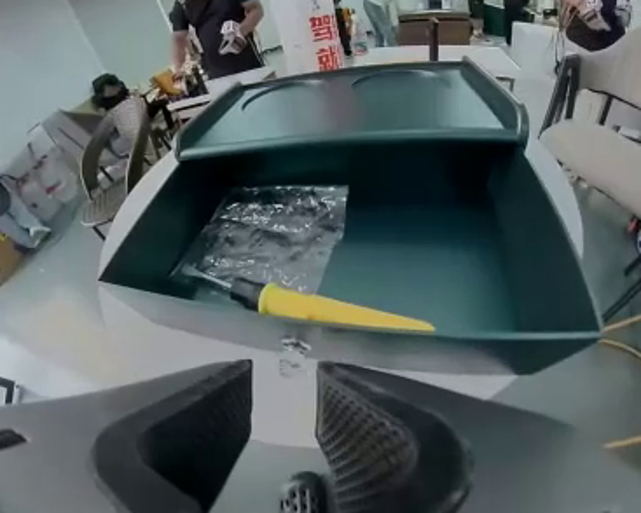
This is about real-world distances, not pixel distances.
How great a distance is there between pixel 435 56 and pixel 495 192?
1.089 m

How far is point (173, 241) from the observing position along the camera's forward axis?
0.598 feet

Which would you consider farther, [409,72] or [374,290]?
[409,72]

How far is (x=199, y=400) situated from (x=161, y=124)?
3922mm

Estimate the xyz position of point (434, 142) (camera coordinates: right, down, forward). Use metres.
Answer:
(0.069, -0.067, 0.144)

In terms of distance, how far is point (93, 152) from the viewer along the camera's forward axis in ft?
3.080

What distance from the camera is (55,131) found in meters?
0.888

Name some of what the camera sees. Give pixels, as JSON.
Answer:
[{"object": "screwdriver", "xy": [337, 311]}, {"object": "crinkled clear bag", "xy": [268, 232]}, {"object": "clear bottle", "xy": [297, 6]}]

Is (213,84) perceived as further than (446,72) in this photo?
Yes

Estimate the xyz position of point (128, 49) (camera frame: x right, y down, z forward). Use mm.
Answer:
(-2678, -2940, 2491)

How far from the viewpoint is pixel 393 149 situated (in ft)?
0.515

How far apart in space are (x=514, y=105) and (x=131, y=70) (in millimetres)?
4526

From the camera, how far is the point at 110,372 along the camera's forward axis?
0.873m

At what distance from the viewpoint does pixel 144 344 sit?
159mm

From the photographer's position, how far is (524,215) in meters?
0.132

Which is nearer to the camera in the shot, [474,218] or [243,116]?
[474,218]

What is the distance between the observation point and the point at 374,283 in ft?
0.529

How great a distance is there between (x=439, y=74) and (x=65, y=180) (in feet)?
10.920
